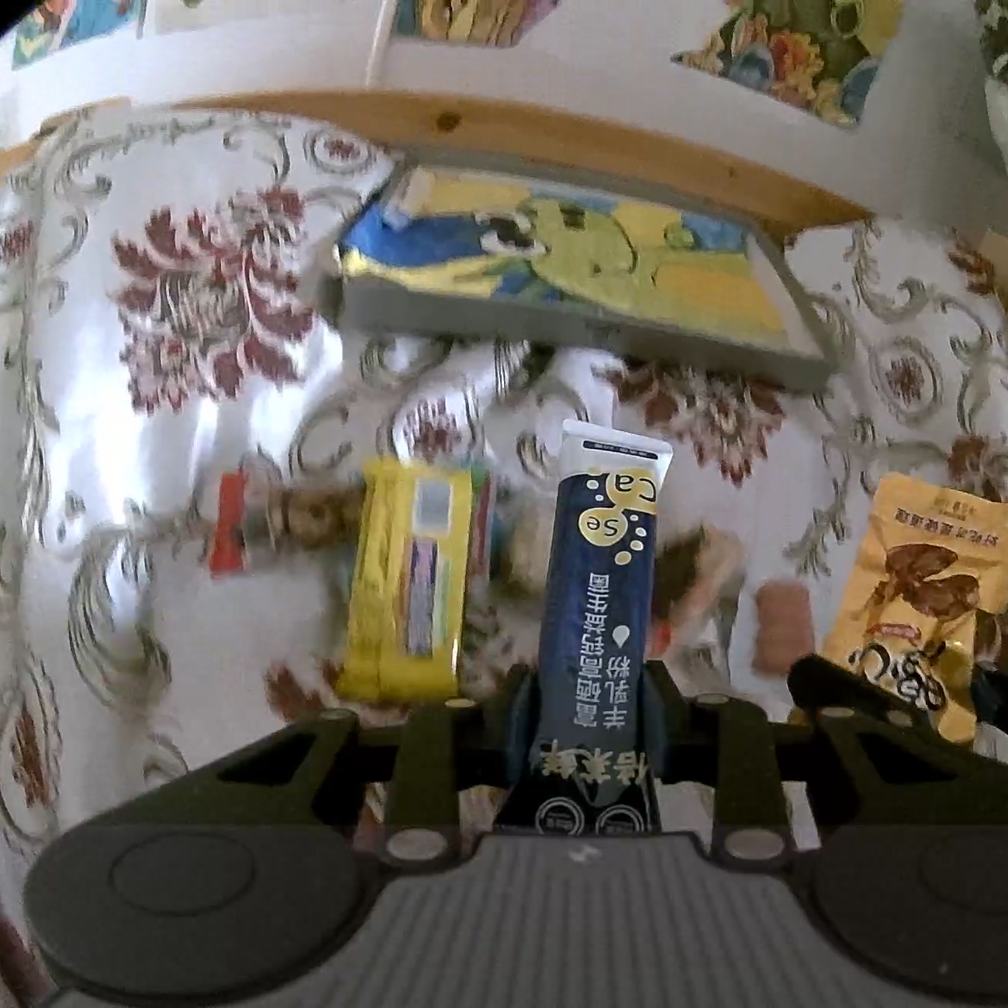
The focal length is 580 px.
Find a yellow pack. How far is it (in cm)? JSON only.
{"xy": [407, 603], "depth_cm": 24.1}
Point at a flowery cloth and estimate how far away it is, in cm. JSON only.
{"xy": [144, 341], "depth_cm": 23.9}
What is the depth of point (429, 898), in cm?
5.0
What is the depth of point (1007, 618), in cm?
28.9
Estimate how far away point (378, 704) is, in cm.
23.1
